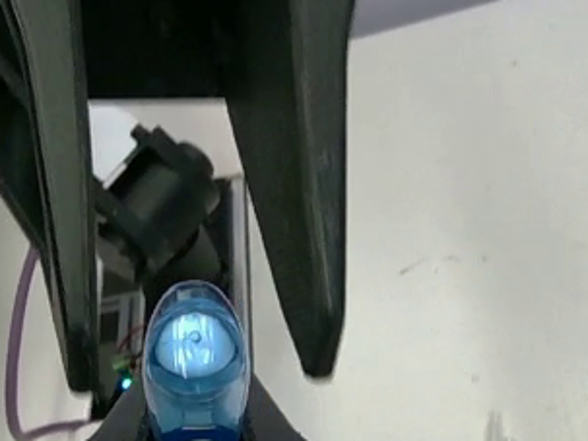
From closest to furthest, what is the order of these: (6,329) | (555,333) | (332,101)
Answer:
(332,101)
(555,333)
(6,329)

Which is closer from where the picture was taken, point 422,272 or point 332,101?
point 332,101

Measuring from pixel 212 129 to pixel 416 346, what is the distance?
0.281 metres

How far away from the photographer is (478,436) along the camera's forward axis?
0.472 metres

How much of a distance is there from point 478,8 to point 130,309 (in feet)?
1.321

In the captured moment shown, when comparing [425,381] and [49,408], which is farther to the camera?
[49,408]

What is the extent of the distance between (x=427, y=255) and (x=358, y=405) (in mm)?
124

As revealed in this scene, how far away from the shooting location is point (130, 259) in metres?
0.483

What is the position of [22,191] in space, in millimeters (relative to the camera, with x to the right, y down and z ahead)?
(-47, -5, 129)

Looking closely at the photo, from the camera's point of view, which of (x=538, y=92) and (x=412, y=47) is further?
(x=412, y=47)

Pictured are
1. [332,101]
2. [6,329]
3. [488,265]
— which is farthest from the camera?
[6,329]

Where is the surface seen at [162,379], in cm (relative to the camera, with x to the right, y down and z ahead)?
(-1.9, 2.3, 10.9)

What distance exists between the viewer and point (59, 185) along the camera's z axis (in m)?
0.093

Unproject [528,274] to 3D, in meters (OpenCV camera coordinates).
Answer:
(0.156, 0.037, 0.531)

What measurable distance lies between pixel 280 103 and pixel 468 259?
46.0 centimetres

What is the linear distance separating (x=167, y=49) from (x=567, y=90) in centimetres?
52.7

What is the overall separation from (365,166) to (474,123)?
0.090m

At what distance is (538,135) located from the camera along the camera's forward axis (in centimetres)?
60.2

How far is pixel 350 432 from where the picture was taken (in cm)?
49.3

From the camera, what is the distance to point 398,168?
2.025 ft

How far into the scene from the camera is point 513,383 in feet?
1.600

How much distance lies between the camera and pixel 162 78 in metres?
0.158

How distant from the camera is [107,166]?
0.466m
